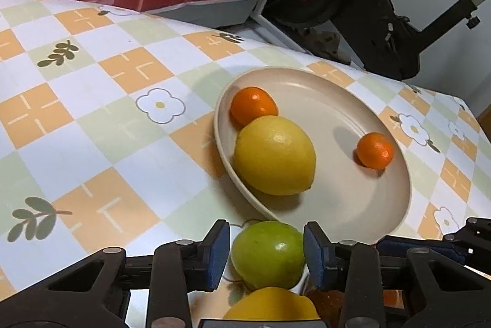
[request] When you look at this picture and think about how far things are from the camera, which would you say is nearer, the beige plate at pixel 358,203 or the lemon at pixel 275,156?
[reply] The lemon.
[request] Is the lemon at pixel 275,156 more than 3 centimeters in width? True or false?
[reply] True.
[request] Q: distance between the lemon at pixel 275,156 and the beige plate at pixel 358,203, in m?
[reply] 0.110 meters.
